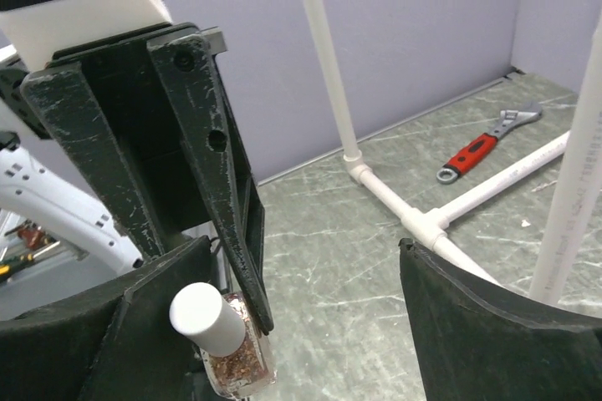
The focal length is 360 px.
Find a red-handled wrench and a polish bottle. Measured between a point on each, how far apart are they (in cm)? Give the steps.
Red-handled wrench: pixel (467, 158), depth ≈ 60.8 cm
Polish bottle: pixel (209, 315), depth ≈ 10.5 cm
Difference in the image plane ≈ 30.4 cm
Depth difference = 60.8 - 10.5 = 50.3 cm
Straight-line distance = √(difference in the image plane² + depth difference²) = √(30.4² + 50.3²) = 58.8 cm
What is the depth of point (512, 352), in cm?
6.2
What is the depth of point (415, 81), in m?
0.767
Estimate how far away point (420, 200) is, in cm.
59.4
